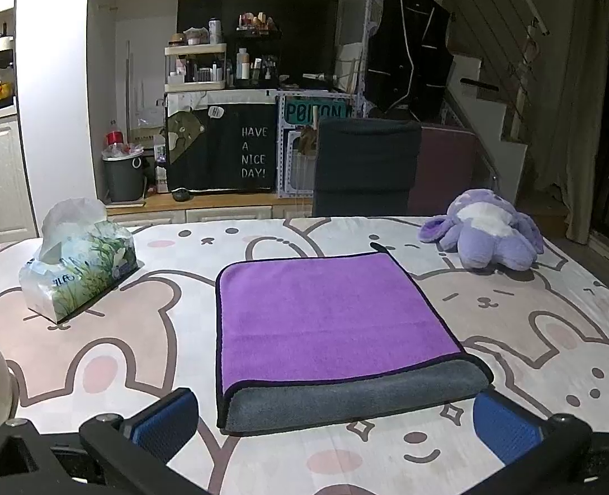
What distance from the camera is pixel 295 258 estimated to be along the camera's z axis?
0.676 metres

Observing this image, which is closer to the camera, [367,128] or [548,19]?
[367,128]

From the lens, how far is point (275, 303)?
0.558 m

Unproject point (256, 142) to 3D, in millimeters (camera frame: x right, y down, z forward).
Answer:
(-269, -584, 2261)

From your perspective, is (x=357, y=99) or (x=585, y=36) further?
(x=585, y=36)

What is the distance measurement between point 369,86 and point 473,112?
2.214ft

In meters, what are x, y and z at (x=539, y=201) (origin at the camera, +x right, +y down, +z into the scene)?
(1.798, -0.401, 2.853)

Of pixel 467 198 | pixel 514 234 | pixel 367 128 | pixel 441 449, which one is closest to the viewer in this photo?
pixel 441 449

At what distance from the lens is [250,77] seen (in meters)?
2.119

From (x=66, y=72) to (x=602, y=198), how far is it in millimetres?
3650

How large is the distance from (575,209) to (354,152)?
7.423 ft

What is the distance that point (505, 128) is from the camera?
2.375 m

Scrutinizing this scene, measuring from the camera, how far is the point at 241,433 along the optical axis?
0.369 meters

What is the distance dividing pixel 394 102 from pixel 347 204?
37.87 inches

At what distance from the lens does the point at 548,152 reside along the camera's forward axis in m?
2.862

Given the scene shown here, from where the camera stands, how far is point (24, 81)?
5.730 feet

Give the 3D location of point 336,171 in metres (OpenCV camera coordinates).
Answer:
(0.109, -0.262, 1.421)

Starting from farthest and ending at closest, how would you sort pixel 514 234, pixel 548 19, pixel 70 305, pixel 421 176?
pixel 548 19 → pixel 421 176 → pixel 514 234 → pixel 70 305

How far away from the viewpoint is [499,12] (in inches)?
79.59

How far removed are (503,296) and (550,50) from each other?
9.251ft

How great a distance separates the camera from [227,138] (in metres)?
2.228

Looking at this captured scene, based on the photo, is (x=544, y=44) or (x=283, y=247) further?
(x=544, y=44)

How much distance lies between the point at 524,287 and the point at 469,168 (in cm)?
171.8
